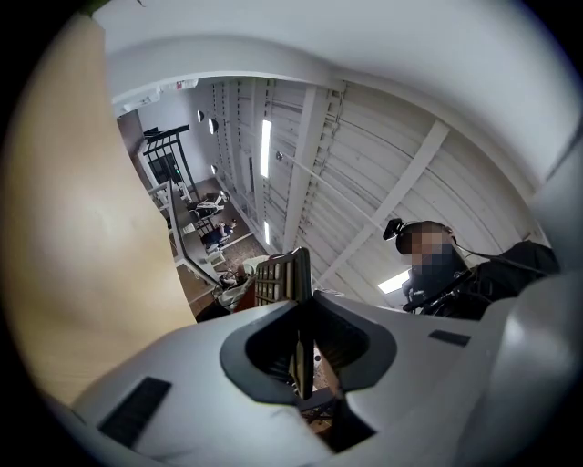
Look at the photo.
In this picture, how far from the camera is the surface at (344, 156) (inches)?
80.2 inches
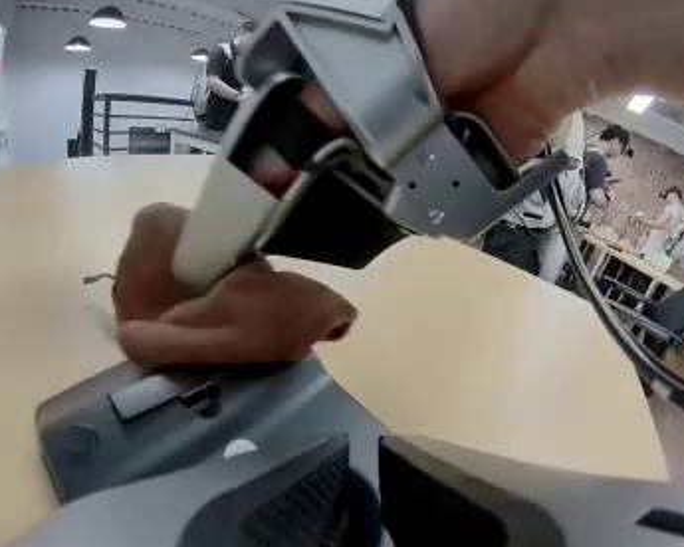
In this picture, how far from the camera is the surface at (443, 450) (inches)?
3.2 inches
